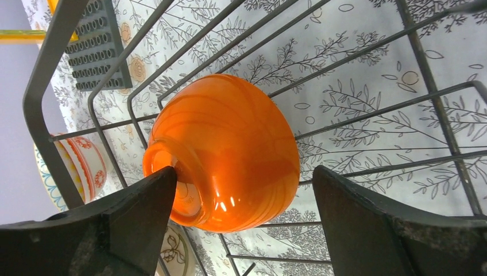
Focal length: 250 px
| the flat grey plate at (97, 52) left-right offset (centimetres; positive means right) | -17.3 |
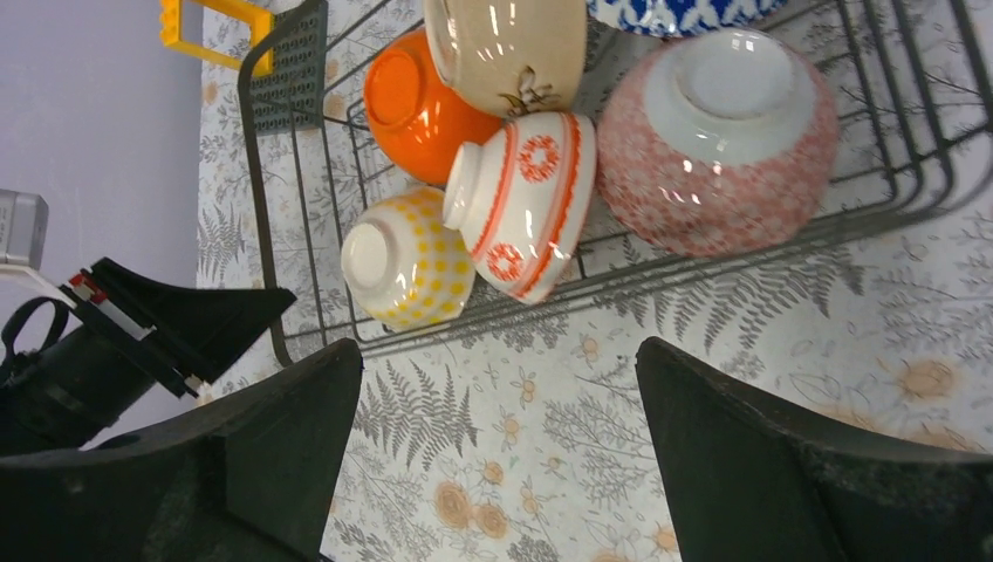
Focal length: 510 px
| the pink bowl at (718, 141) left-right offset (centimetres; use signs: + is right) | 8.9 |
